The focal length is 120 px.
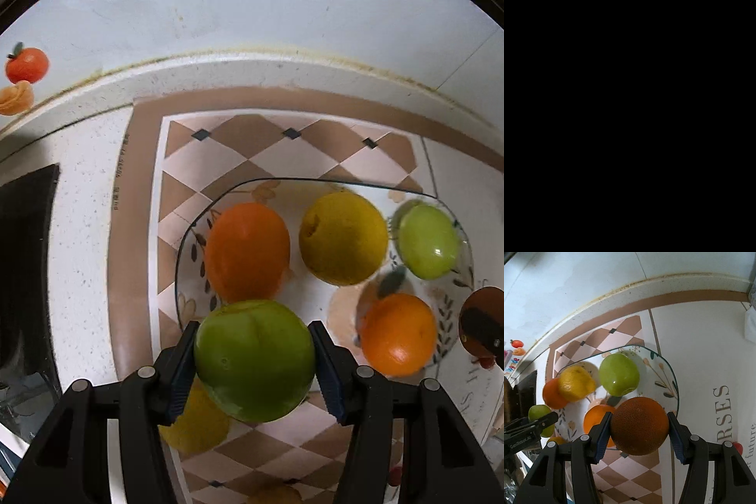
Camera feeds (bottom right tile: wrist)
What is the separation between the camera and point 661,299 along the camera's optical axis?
0.21 m

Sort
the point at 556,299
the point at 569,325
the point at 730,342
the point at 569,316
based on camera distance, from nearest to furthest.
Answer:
the point at 730,342 < the point at 556,299 < the point at 569,316 < the point at 569,325

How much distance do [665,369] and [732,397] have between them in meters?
0.12

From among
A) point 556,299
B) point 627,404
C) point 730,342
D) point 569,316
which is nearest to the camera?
point 627,404

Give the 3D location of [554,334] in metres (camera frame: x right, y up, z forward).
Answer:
(-0.225, 0.131, 0.290)

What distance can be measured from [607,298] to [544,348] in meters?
0.29

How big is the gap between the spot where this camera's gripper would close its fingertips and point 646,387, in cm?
6.3

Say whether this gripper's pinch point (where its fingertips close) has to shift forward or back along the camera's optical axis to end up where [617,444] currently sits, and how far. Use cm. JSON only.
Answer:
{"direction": "back", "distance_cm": 4.2}

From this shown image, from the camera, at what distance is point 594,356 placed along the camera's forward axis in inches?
8.13

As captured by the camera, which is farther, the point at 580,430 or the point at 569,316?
the point at 569,316

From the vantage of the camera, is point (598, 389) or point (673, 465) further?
point (598, 389)

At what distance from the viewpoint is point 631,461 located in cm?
17.5

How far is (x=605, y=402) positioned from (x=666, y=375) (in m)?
0.11

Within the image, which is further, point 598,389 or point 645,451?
point 598,389

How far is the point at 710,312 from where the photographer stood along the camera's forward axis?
16.9 cm

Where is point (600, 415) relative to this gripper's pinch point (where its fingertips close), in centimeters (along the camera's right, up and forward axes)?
(-5.1, -0.6, 2.4)

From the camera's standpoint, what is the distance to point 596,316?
26.3 cm

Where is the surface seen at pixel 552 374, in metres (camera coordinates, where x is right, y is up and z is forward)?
(-0.228, 0.013, 0.299)

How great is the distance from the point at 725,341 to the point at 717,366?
54 mm

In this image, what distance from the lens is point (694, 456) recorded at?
5.0 centimetres

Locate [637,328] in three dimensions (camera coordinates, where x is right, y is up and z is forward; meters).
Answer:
(0.013, 0.097, 0.218)

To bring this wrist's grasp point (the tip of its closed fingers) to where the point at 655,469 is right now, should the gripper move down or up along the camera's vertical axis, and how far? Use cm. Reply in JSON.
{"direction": "down", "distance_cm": 11.3}

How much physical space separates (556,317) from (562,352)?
10.1 centimetres

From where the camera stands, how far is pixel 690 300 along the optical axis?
187 millimetres

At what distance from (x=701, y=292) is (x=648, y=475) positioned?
0.39 meters

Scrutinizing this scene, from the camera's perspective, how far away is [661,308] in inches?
8.18

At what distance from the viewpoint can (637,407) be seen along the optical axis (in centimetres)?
9.2
